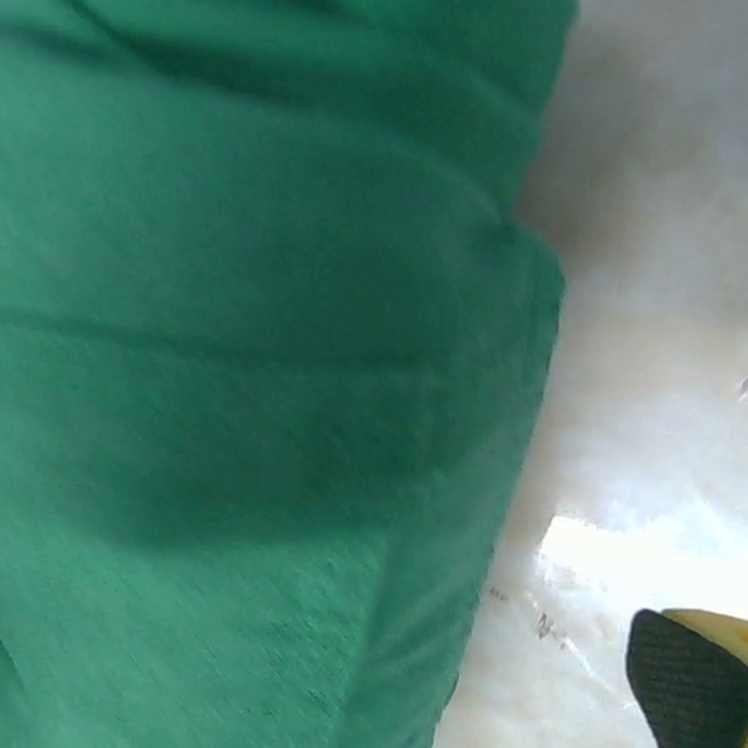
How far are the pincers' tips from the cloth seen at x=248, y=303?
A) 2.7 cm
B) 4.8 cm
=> B
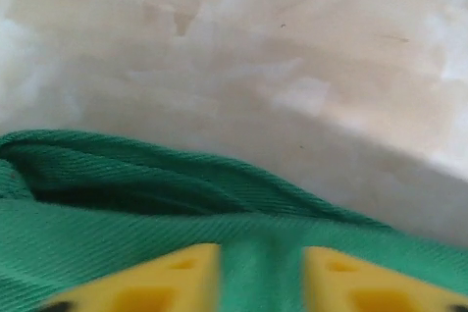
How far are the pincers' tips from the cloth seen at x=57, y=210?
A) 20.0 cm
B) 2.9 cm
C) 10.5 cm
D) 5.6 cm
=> D
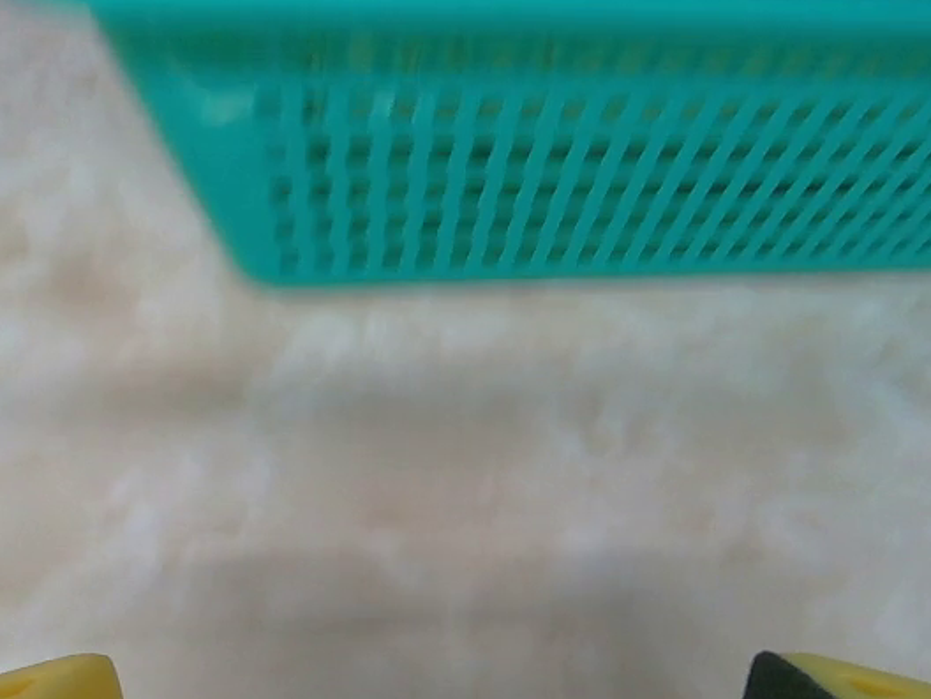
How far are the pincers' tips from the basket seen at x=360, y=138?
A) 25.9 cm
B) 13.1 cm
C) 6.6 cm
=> B
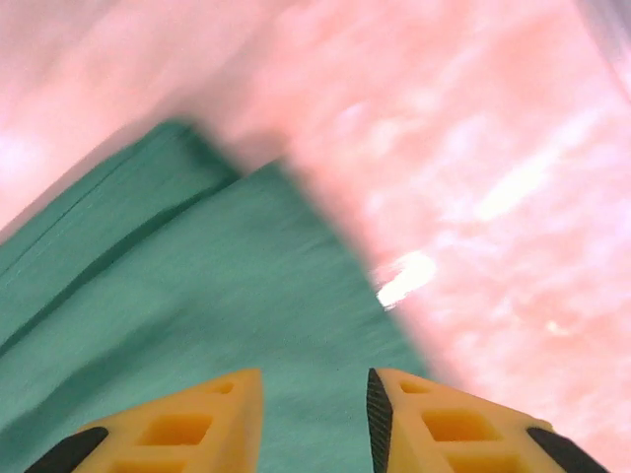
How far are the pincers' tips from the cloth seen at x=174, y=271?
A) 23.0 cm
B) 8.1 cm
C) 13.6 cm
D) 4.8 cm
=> B
